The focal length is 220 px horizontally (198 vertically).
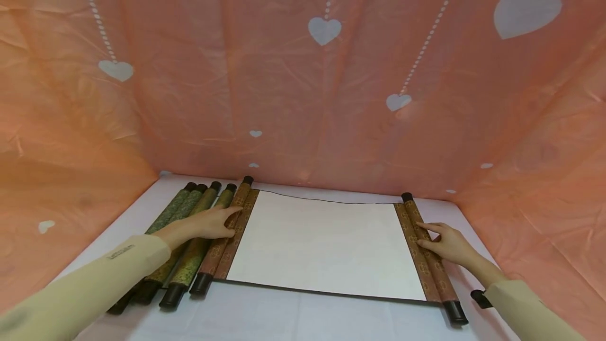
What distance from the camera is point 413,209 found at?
25.97 inches

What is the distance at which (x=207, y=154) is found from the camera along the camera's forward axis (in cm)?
66.3

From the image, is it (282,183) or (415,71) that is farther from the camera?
(282,183)

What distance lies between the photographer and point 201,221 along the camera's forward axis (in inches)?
17.86

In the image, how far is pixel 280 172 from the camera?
71.3cm

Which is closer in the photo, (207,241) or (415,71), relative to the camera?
(415,71)

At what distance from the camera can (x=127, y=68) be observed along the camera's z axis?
1.533 ft

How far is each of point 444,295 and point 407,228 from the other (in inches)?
7.43

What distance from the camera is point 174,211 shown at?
594 millimetres

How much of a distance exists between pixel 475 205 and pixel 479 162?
18.5 centimetres

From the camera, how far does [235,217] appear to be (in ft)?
1.955

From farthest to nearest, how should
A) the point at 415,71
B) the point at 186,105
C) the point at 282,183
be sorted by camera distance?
1. the point at 282,183
2. the point at 186,105
3. the point at 415,71

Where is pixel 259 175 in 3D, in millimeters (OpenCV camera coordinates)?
(-154, 20, 736)

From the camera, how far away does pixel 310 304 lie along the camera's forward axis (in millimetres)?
461

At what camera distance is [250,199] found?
66.1 cm

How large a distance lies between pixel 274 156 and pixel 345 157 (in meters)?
0.207

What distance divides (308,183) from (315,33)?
0.482m

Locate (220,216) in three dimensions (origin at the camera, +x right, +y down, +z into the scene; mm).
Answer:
(-189, 116, 498)

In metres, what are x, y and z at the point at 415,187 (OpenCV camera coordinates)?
(0.369, 0.068, 0.758)

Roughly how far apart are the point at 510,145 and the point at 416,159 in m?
0.205

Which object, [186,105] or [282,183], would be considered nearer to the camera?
[186,105]

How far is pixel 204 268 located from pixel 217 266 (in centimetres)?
2.5

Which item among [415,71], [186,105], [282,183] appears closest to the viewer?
[415,71]
